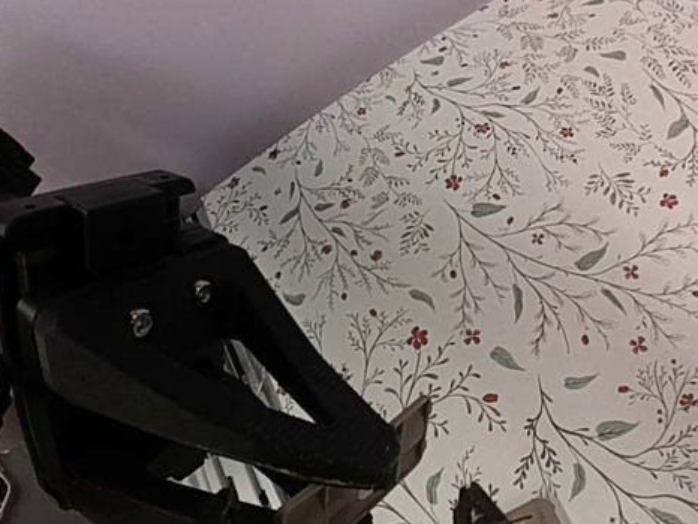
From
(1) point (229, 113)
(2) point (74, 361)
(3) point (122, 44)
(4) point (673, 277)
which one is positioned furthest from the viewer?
(1) point (229, 113)

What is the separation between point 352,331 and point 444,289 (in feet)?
0.29

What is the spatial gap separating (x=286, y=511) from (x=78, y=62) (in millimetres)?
585

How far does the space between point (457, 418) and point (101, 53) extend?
53.8 centimetres

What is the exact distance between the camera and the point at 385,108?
0.59m

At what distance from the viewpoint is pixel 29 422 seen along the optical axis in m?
0.12

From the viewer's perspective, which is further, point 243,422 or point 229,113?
point 229,113

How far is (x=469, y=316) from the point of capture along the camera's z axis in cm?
40.9

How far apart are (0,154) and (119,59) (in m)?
0.40

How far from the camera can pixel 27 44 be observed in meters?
0.46

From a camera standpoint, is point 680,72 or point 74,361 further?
point 680,72

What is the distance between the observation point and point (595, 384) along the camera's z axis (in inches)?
13.25

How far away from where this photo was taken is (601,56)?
496 mm

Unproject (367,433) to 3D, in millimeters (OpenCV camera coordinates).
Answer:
(4, 37, 107)

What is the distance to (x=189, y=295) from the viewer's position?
127mm

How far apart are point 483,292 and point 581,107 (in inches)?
9.07

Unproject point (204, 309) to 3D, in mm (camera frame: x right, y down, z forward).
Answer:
(-38, 13, 131)

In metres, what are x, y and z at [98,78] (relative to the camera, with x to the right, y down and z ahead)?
(-0.299, -0.217, 0.532)

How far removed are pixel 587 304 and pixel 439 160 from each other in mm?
220

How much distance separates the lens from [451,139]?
52.1 centimetres

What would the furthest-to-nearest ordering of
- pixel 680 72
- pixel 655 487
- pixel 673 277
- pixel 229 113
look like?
1. pixel 229 113
2. pixel 680 72
3. pixel 673 277
4. pixel 655 487

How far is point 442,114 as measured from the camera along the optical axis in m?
0.55

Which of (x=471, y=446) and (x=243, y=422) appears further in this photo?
(x=471, y=446)
